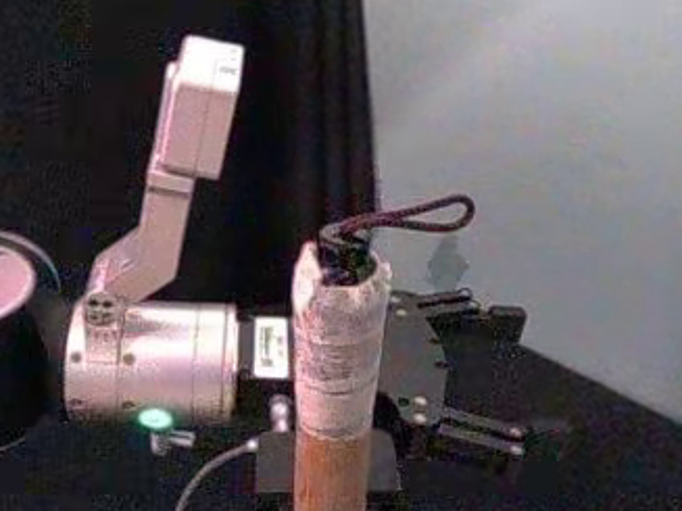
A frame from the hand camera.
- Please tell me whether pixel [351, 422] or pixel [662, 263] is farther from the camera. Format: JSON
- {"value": "pixel [662, 263]"}
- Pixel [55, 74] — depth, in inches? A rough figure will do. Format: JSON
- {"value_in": 32}
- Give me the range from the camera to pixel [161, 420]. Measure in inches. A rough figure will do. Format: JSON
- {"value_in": 15}
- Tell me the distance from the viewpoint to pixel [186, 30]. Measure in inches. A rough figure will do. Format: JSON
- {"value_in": 35}
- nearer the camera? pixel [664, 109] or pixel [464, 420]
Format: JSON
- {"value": "pixel [464, 420]"}
